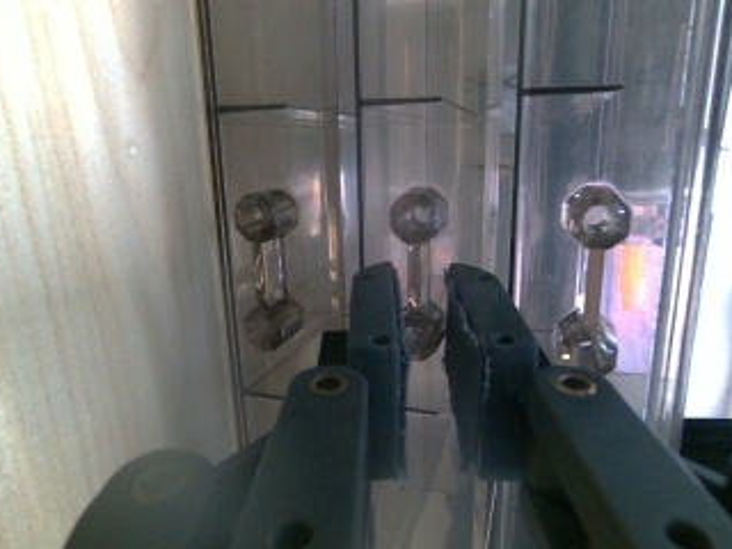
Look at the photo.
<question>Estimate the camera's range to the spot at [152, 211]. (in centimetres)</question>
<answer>10.2</answer>
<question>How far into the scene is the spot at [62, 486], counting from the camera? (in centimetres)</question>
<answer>8.7</answer>
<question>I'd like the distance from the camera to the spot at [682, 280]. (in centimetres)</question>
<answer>9.5</answer>
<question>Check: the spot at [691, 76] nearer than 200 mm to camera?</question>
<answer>yes</answer>
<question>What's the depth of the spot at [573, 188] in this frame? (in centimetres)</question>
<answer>9.6</answer>
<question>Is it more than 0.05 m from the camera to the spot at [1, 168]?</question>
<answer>yes</answer>
